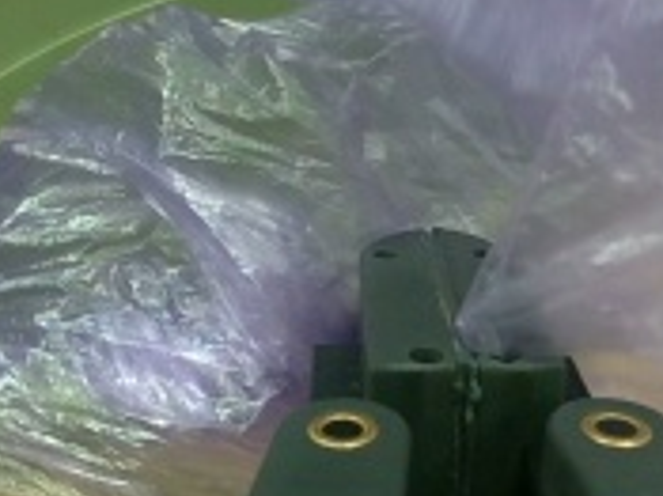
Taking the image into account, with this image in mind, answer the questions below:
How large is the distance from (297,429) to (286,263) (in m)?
0.06

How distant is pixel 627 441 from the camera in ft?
0.24

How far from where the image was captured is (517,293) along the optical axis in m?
0.10

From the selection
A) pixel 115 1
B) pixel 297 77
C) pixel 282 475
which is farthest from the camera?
pixel 115 1

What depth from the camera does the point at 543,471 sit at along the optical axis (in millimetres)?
78

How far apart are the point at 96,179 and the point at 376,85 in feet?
0.18

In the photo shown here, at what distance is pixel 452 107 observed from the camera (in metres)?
0.15

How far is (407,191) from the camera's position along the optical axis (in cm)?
14.5

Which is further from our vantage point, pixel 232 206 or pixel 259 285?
pixel 232 206

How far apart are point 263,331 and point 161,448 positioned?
0.072ft

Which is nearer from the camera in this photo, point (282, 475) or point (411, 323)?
point (282, 475)

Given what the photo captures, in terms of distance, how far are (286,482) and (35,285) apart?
7.2 centimetres

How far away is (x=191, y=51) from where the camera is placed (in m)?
0.18

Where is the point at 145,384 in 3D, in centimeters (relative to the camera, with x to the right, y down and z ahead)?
(-2.3, 1.7, 10.2)

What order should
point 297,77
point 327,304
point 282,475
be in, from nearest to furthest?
point 282,475 → point 327,304 → point 297,77

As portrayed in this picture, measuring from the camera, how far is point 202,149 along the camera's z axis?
0.525 ft

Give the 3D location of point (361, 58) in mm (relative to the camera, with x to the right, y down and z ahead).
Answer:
(6, -38, 166)

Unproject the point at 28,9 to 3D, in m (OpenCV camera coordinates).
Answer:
(-0.095, -0.075, 0.266)

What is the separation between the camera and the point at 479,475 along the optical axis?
0.281 ft

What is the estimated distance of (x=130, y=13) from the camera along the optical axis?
0.921 ft

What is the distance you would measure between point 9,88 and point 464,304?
0.709ft

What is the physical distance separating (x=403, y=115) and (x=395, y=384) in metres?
0.08
